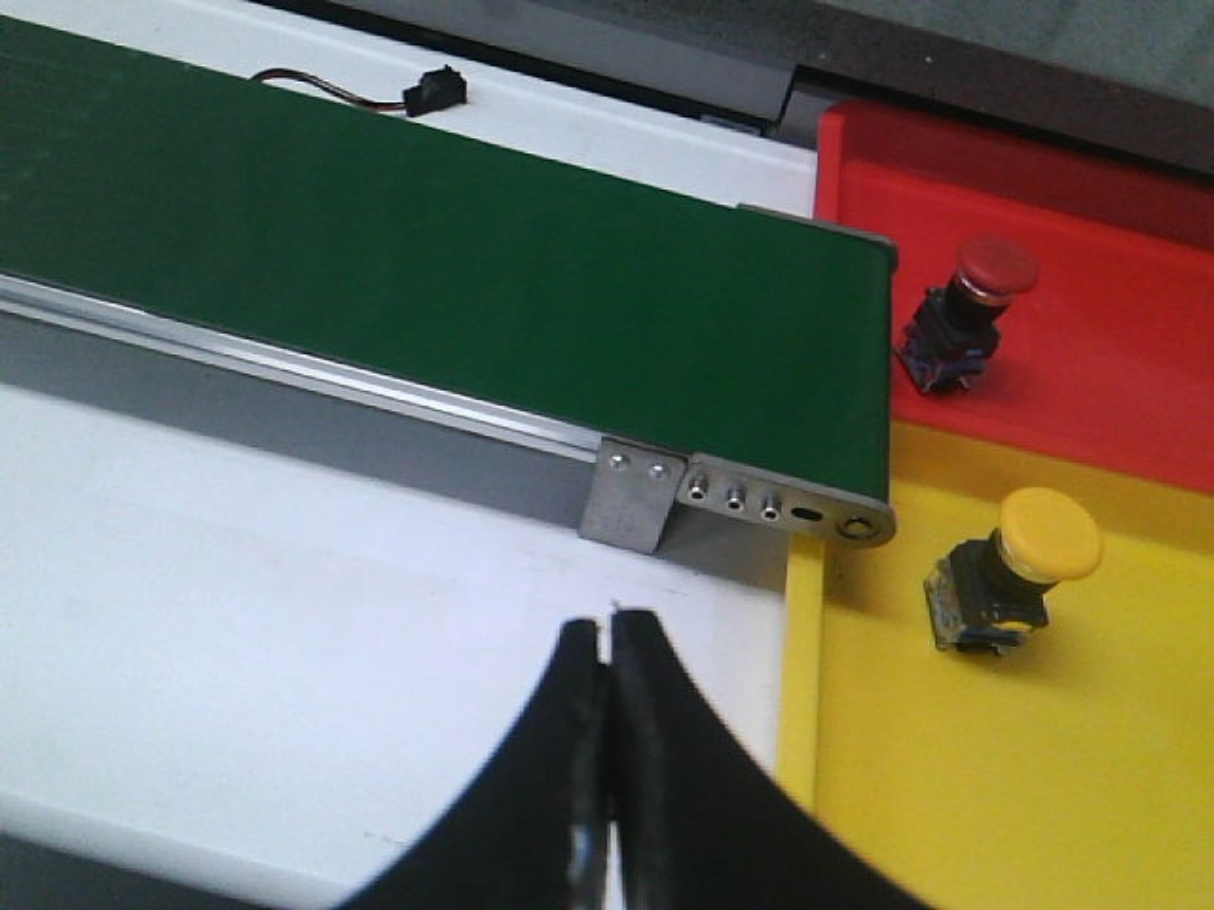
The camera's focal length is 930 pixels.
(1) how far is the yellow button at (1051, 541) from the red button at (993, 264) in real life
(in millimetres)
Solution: The distance is about 146mm.
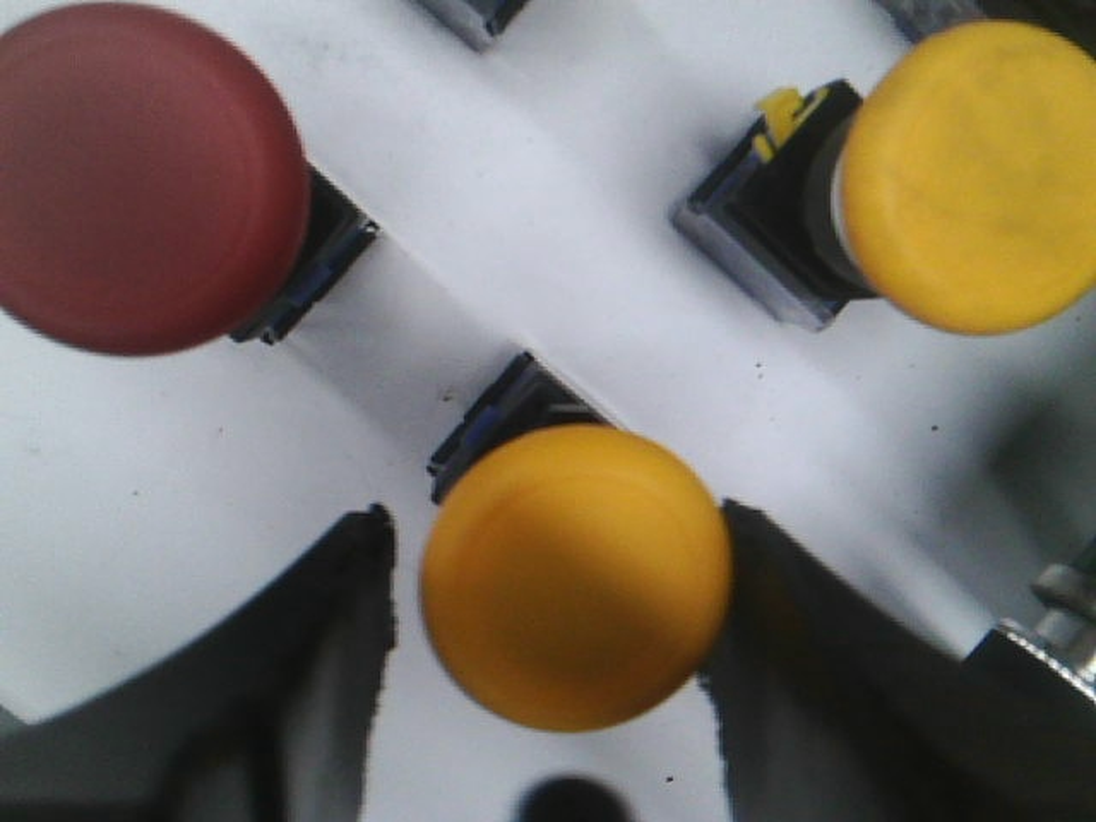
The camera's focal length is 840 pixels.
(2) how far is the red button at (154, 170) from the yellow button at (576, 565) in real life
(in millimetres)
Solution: The distance is about 65mm.
